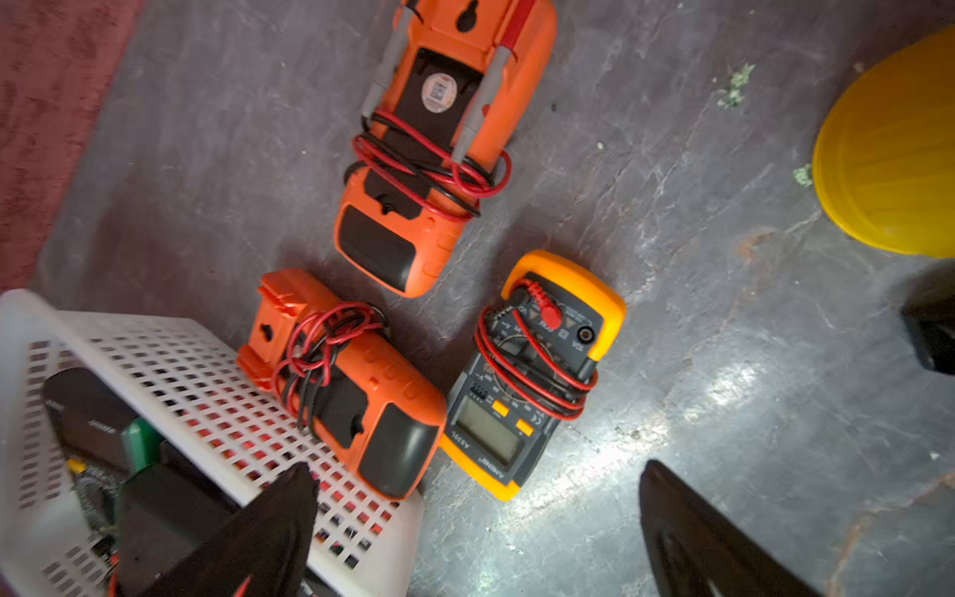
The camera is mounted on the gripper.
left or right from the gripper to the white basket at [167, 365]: Left.
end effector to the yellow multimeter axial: 8 centimeters.
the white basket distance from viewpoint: 23 centimeters.
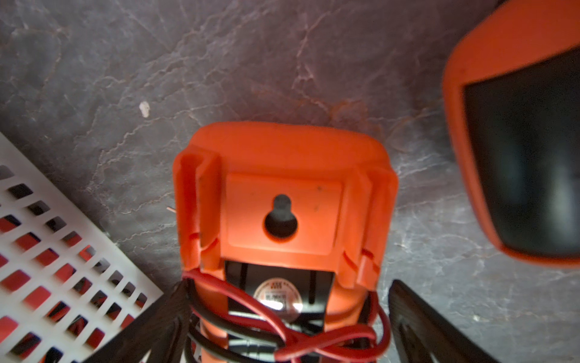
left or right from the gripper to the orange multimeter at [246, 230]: Left.
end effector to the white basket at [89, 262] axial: 3 centimeters.
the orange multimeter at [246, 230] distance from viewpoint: 7 centimeters.
